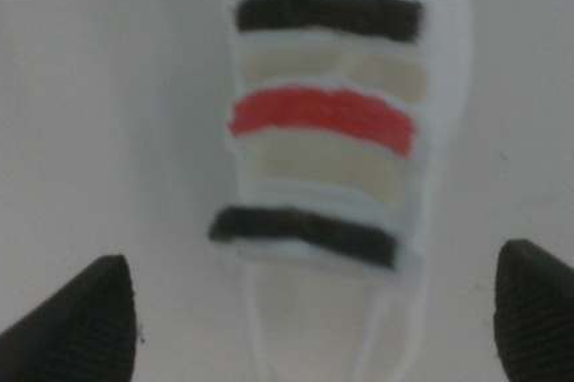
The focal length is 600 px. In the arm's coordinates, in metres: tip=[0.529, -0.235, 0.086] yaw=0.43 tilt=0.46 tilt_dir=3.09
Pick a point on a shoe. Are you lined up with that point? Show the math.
Shoe: pixel (326, 144)
Going straight down, the gripper lands at: (332, 282)
Gap right in the image ≈ -0.003 m
Gap up in the image ≈ 0.028 m
Image right, in the arm's axes = (cos(yaw), sin(yaw)) = (cos(0.43), sin(0.43)) = (0.909, 0.417)
Image up, in the arm's axes = (-sin(yaw), cos(yaw)) = (-0.417, 0.909)
Move = gap right × image right + gap up × image up = -0.003 × (0.909, 0.417) + 0.028 × (-0.417, 0.909) = (-0.014, 0.024) m
New position = tip + move = (0.529, -0.235) + (-0.014, 0.024) = (0.515, -0.211) m
Length of the move = √((-0.014)² + 0.024²) = 0.028 m
Lined up (within 0.02 m)? 0.028 ≥ 0.02, so no
